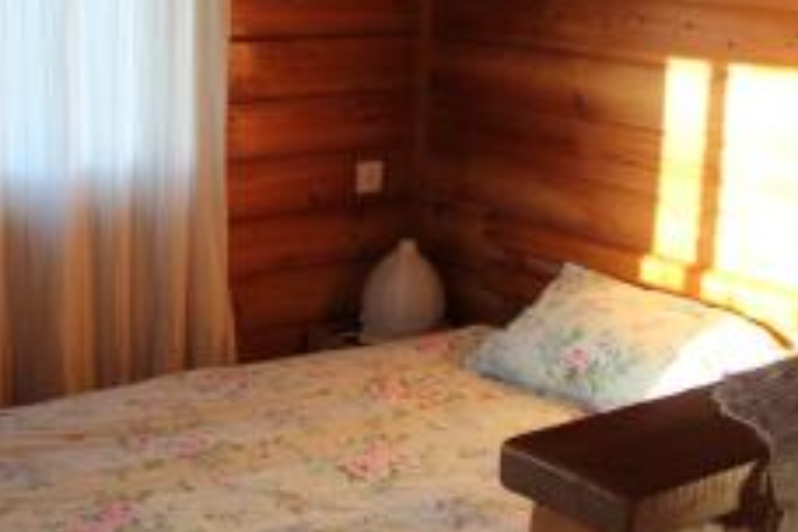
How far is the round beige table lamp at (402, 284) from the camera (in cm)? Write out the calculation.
Opposite edges: (402, 239), (402, 338)
Physical size ≈ 25.4 cm
Size in pixels = 338 − 239 = 99 px
Focal length ≈ 1500 px
Distance from the camera = focal length × physical size ÷ size in pixels = 1500 × 25.4 ÷ 99 = 384.8 cm
